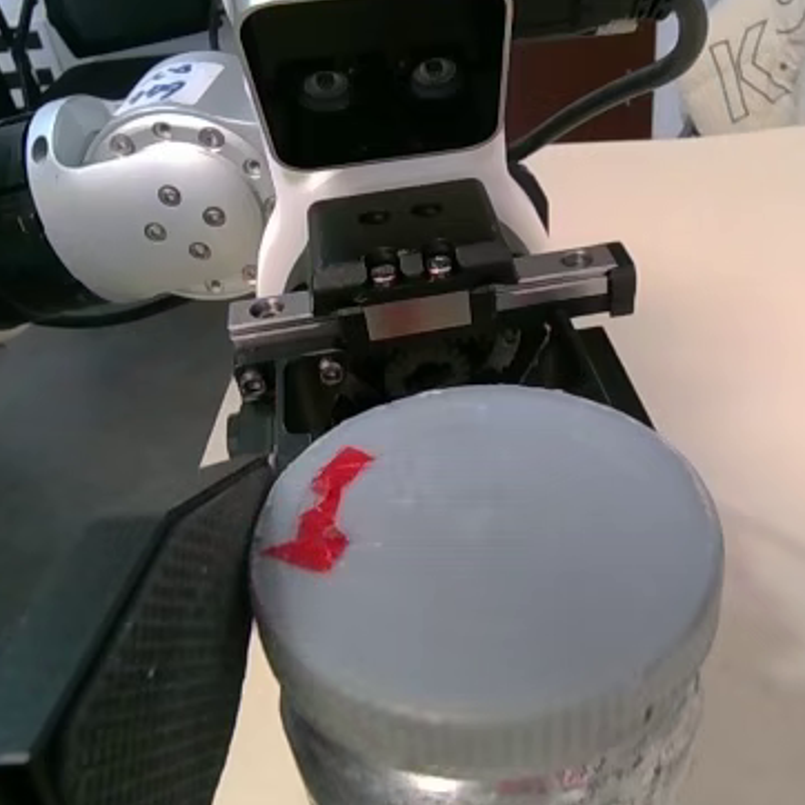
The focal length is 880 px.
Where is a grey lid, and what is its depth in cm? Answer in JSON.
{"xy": [519, 597], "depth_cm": 8.3}
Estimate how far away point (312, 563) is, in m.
0.087
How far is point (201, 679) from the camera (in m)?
0.074
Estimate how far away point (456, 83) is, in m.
0.152
